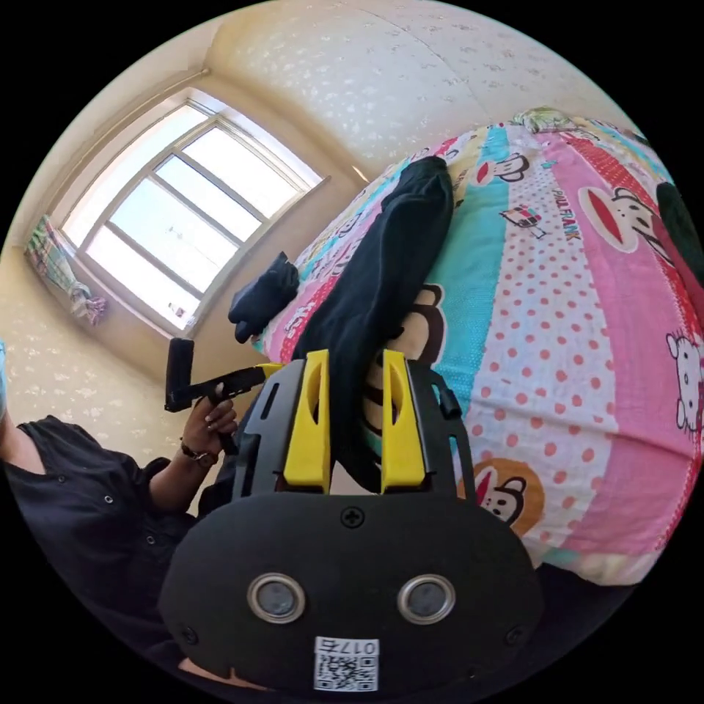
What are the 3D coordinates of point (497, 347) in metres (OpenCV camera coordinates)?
(0.113, -0.010, 0.137)

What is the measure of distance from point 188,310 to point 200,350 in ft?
1.022

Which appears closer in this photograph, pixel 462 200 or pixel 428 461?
pixel 428 461

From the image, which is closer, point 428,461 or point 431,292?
point 428,461

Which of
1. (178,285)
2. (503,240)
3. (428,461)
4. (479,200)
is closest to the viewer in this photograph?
(428,461)

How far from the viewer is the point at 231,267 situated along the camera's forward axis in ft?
3.978

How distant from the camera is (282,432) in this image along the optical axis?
0.072 m

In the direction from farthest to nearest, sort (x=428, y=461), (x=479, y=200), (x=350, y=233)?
(x=350, y=233) → (x=479, y=200) → (x=428, y=461)

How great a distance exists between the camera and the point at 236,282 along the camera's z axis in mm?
1156

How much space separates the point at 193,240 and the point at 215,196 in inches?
14.96

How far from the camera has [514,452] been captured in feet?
0.311

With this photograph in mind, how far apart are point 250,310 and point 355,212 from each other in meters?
0.646

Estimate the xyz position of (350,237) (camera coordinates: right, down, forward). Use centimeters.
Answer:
(-1.0, -40.0, 61.0)

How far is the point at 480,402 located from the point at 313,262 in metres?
0.730

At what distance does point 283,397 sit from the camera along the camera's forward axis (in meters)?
0.086

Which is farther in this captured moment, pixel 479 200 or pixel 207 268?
pixel 207 268

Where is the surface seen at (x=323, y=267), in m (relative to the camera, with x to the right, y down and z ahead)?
(-0.094, -0.286, 0.598)

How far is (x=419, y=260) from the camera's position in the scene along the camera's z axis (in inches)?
9.45

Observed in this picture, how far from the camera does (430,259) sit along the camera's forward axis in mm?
238

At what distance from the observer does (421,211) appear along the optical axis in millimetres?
253

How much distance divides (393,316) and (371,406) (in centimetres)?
9.9

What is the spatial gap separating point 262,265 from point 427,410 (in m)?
1.445

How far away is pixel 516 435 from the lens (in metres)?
0.098
